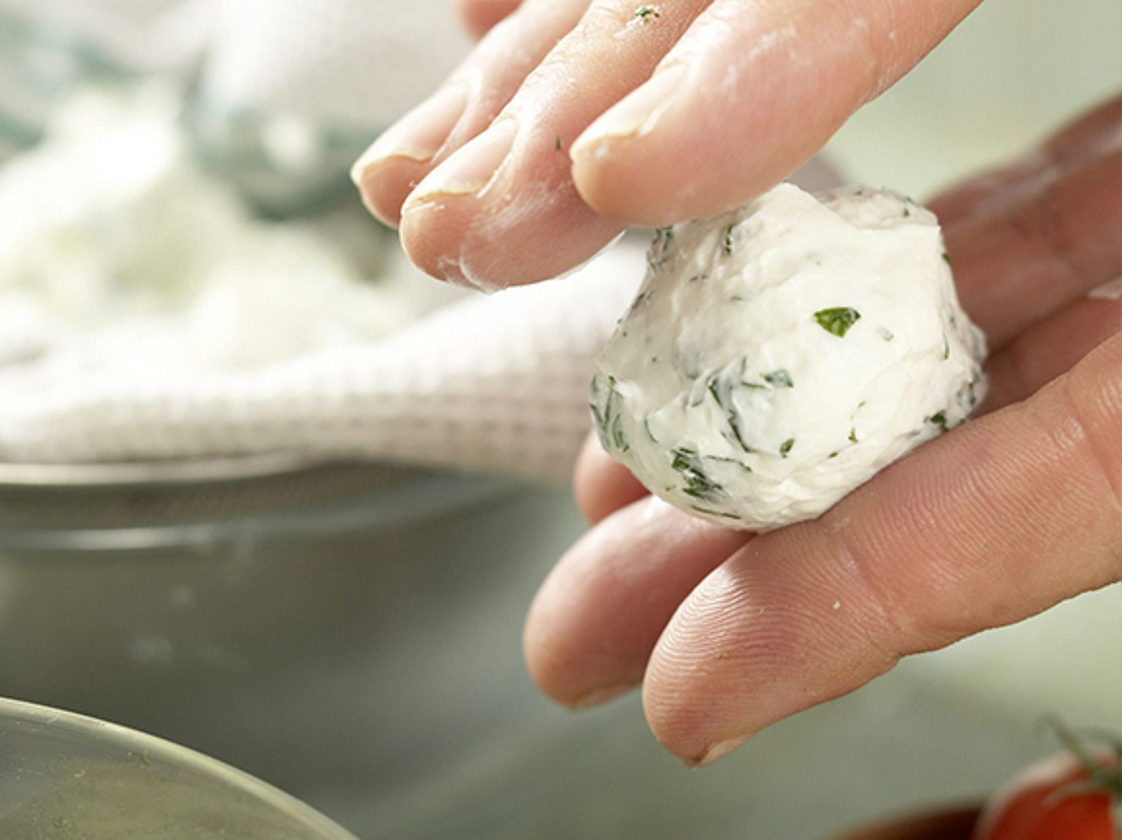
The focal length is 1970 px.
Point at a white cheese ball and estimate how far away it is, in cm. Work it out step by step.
Location: (786, 356)
Opposite edges: (607, 450), (949, 271)
Size in pixels = sqrt((949 - 607)^2 + (450 - 271)^2) = 386 px
Physical size ≈ 3.7 cm
Depth = focal length * physical size / size in pixels = 1970 * 3.7 / 386 = 18.9 cm
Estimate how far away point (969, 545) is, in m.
0.186
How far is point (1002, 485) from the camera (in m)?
0.185
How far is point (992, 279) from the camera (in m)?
0.236
